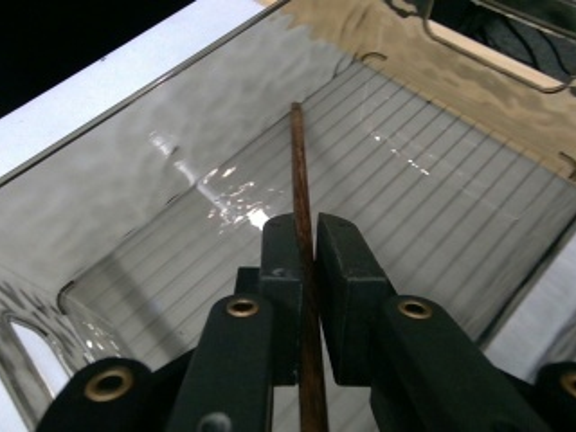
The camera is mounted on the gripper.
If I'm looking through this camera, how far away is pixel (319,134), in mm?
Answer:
That's 239 millimeters.
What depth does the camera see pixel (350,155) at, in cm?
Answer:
Roughly 23.0 centimeters from the viewpoint.
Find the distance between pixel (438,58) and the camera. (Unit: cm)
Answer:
24.2 centimeters from the camera.
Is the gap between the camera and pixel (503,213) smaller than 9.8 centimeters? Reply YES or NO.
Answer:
NO
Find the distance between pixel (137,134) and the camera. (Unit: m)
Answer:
The camera is 0.171 meters from pixel (137,134).
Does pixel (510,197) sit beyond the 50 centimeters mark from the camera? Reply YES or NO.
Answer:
NO
